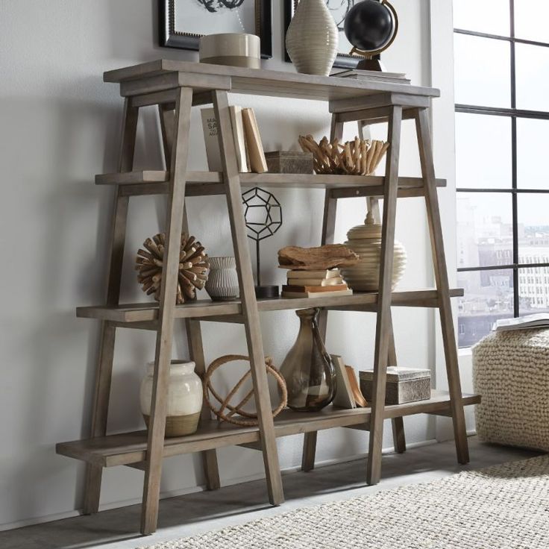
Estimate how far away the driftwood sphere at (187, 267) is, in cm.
288.5
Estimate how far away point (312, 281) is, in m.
3.168
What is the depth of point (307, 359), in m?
3.277
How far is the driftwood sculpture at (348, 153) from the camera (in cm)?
326.8
